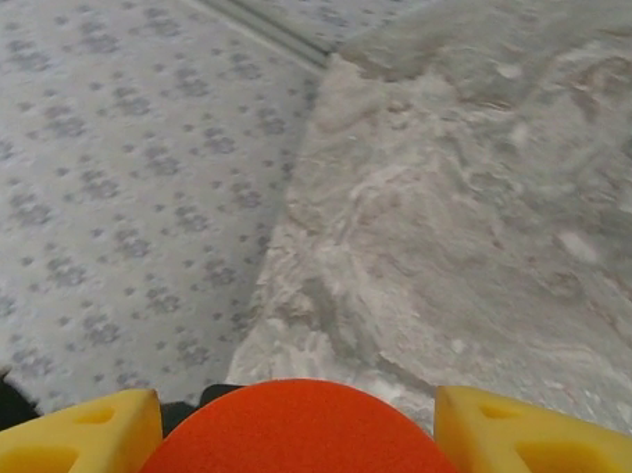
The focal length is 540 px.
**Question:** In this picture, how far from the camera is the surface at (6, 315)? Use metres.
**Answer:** ~0.628 m

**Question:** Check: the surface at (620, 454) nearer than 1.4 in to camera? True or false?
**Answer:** false

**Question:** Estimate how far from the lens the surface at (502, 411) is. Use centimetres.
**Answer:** ~8.2 cm

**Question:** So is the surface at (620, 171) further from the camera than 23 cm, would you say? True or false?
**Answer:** true

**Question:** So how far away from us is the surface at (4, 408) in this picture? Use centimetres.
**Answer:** ~12.5 cm

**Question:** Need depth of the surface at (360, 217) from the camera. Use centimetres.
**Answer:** ~57.6 cm

